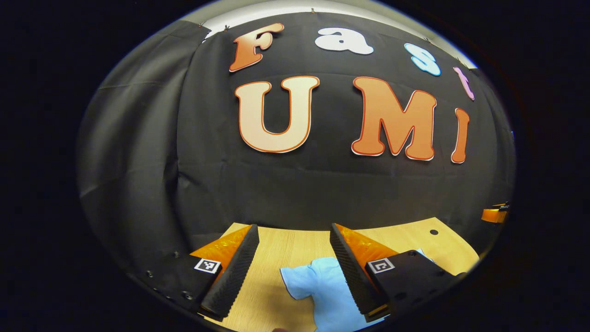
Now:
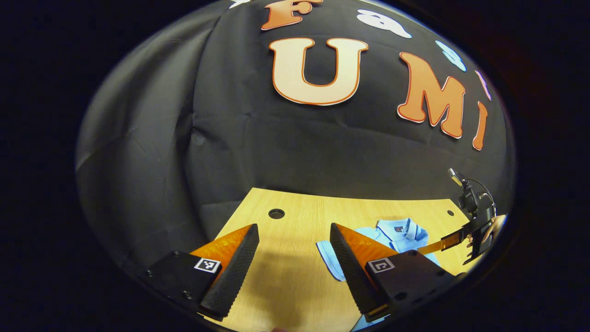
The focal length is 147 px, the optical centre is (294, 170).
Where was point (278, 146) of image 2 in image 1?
[249, 188]
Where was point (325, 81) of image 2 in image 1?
[281, 128]
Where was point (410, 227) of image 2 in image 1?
hidden
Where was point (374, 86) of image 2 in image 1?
[328, 125]
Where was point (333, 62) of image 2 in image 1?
[287, 107]
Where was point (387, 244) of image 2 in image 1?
hidden
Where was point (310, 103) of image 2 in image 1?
[271, 151]
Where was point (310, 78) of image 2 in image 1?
[269, 126]
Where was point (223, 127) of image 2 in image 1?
[203, 172]
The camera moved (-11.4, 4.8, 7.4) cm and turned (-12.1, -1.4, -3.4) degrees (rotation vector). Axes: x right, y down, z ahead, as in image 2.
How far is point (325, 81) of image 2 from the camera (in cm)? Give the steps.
Match in image 1: (281, 128)
Lens distortion: too large to triangulate
Depth by eye ~ 37.4 cm
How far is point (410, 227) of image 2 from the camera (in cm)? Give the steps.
Match in image 1: hidden, so can't triangulate
Depth by eye ~ 36.4 cm
